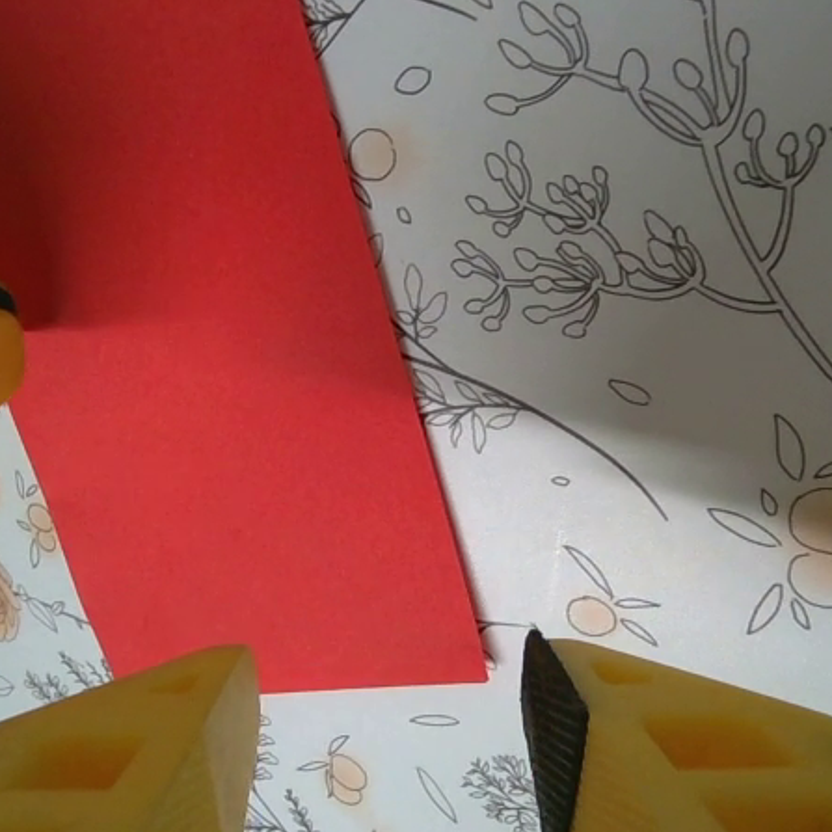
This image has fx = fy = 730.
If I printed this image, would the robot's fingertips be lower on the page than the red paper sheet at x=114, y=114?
Yes.
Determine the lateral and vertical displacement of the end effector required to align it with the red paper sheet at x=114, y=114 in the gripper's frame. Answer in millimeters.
Left by 56 millimeters, up by 62 millimeters.
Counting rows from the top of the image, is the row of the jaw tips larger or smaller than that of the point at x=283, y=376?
Larger.
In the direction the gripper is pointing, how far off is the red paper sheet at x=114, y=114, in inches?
3.5 inches.
